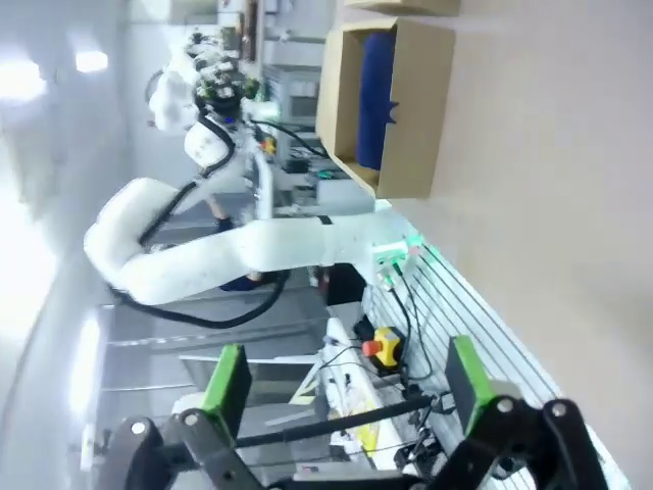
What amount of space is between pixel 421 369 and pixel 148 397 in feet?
9.226

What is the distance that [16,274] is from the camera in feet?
5.771

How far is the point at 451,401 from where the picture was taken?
2.261 feet

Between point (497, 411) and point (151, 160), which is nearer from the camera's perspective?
point (497, 411)

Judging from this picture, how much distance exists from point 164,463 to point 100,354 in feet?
11.786

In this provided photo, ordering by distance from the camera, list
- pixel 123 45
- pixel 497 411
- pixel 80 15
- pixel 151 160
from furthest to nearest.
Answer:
pixel 151 160
pixel 123 45
pixel 80 15
pixel 497 411

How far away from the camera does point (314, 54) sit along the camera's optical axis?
140.89 inches

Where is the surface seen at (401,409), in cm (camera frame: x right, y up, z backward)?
(13.1, -27.9, -59.3)

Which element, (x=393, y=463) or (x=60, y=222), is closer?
(x=393, y=463)

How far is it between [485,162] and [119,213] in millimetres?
771

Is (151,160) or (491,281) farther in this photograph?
(151,160)

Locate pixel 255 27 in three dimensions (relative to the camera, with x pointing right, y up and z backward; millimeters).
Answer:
(-399, 1250, -1763)

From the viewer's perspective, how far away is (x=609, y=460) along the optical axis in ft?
1.084

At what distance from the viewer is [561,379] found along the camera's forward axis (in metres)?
0.301

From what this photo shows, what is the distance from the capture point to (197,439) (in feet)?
0.288

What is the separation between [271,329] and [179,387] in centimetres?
126.5

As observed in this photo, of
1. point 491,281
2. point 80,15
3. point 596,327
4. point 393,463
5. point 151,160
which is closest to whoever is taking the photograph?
point 596,327

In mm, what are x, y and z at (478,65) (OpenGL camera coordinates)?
(179, 219, -371)

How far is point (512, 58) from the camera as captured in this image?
0.319m

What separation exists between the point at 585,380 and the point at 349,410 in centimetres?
81.5

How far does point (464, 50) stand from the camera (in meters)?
0.385

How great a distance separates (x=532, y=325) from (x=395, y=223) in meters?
0.511

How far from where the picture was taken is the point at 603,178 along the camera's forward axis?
0.245 metres
